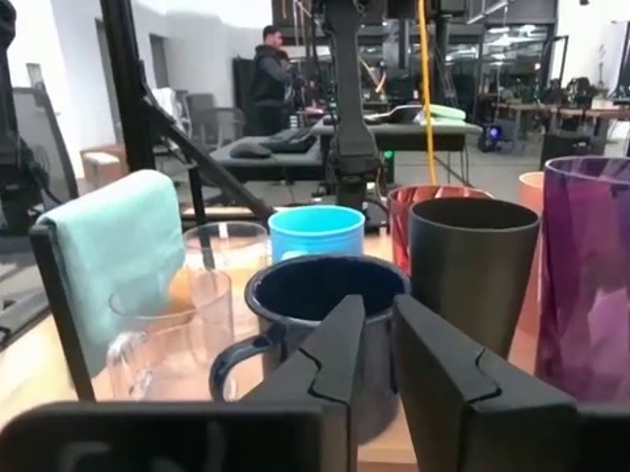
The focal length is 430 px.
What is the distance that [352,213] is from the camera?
397mm

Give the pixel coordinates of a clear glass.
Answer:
[169, 348]

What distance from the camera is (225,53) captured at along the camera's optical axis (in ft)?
15.753

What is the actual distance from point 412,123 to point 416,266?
3.305ft

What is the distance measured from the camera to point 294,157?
117.0 centimetres

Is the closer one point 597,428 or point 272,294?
point 597,428

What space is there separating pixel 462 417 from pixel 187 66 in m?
5.385

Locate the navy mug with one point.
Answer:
(314, 321)

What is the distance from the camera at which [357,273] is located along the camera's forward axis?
0.982 ft

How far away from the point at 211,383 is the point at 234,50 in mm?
5103

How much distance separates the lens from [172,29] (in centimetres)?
478.2

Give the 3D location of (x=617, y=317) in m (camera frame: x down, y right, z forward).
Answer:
(0.046, 0.170, 0.224)

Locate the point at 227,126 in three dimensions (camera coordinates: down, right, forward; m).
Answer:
(-1.090, -0.858, 4.292)

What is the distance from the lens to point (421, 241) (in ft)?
0.793

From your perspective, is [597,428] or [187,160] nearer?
[597,428]

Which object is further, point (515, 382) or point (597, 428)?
point (515, 382)

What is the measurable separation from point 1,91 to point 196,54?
4.537m

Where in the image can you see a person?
[276, 79]

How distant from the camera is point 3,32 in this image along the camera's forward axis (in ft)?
2.417

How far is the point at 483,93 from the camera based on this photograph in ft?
15.573
